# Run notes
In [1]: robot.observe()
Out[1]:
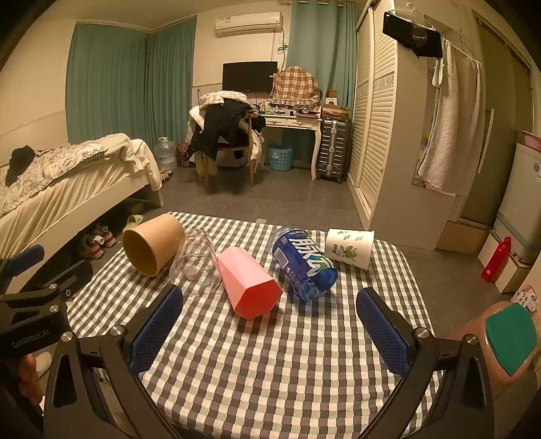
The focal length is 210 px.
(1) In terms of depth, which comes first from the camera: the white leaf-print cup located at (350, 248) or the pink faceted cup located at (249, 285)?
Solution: The pink faceted cup
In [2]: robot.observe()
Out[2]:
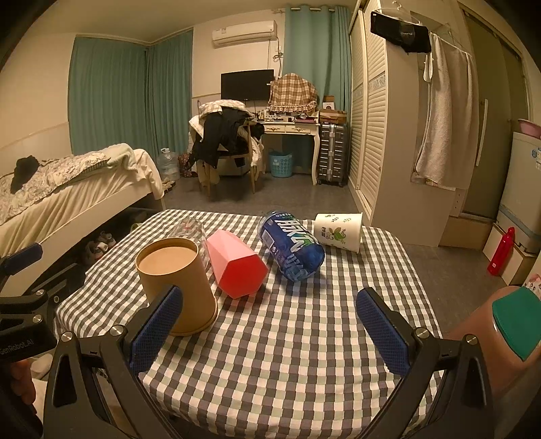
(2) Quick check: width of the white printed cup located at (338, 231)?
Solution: 57 mm
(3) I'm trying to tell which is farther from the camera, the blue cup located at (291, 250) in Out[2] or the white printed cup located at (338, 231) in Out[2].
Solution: The white printed cup
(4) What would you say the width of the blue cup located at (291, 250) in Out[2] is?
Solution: 62 mm
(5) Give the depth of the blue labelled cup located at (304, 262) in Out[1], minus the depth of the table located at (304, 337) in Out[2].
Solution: 60 mm
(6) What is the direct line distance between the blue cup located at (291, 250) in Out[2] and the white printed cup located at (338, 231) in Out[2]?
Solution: 112 mm
